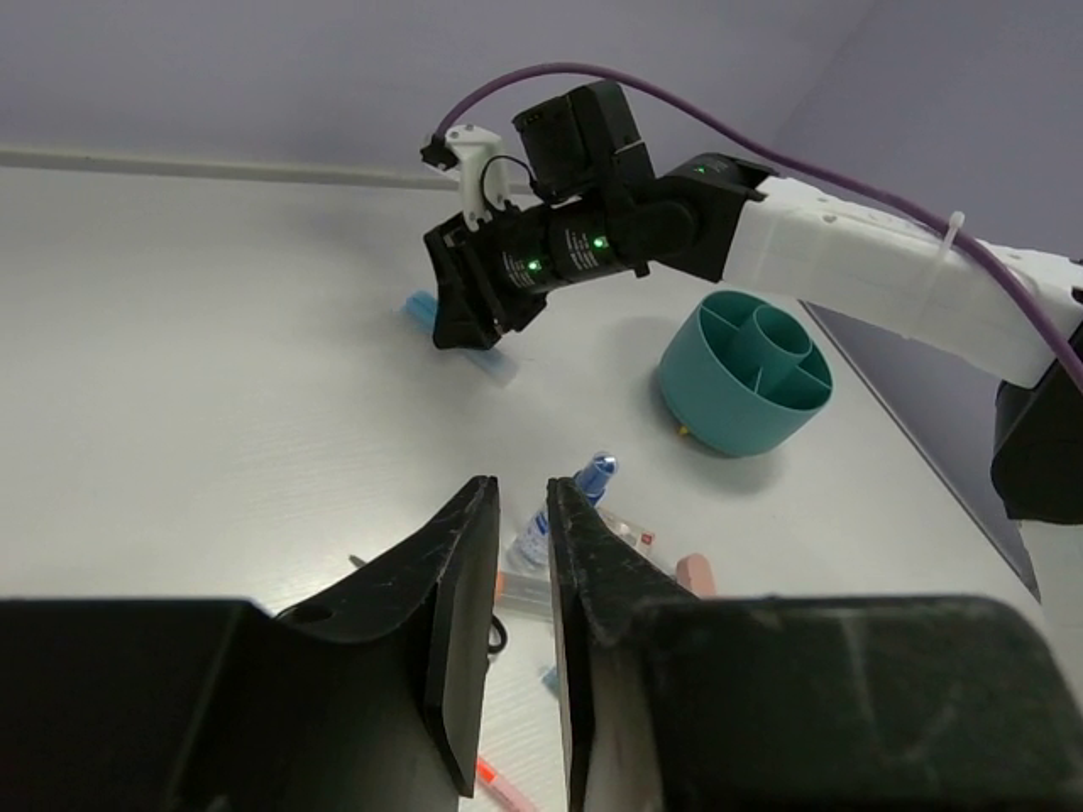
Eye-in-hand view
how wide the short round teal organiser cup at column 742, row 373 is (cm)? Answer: 14.2
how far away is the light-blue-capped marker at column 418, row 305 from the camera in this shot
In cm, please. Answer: 58.0
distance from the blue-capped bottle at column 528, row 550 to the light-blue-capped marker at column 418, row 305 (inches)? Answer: 9.4
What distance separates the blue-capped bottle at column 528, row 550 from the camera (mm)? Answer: 484
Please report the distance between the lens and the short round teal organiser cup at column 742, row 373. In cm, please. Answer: 59.7
